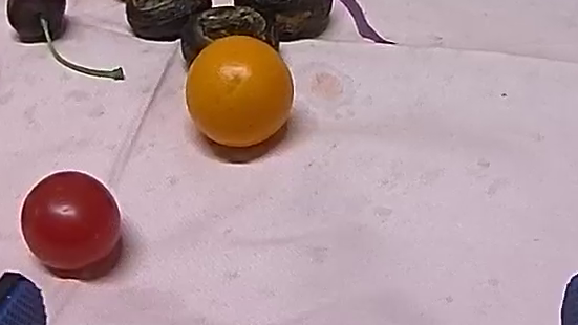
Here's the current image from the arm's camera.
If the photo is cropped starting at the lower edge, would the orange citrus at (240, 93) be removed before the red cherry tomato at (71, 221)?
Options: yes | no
no
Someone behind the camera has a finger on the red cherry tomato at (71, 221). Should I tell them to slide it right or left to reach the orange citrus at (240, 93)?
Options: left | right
right
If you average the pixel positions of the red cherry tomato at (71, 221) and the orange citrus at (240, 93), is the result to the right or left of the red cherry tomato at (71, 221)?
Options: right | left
right
